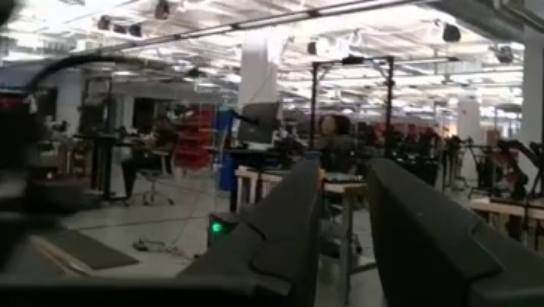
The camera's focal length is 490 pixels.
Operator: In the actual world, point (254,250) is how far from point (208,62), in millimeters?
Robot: roughly 5676 mm
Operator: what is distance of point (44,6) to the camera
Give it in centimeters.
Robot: roughly 518.8 cm
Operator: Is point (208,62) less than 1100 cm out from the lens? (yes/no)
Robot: yes
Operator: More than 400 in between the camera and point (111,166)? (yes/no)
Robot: no
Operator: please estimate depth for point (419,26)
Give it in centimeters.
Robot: roughly 532.3 cm
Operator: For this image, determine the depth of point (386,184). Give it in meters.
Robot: roughly 0.094 m
